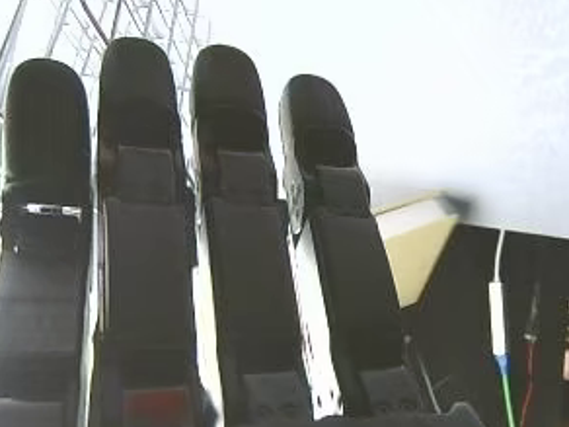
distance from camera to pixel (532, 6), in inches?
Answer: Its depth is about 12.9 in.
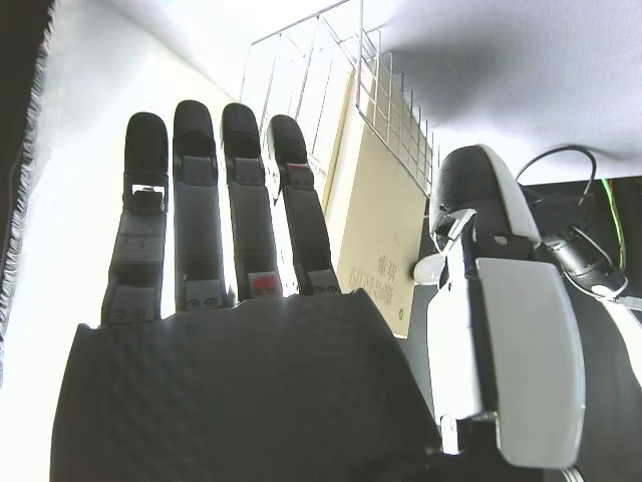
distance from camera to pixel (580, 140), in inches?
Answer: Its depth is about 15.0 in.
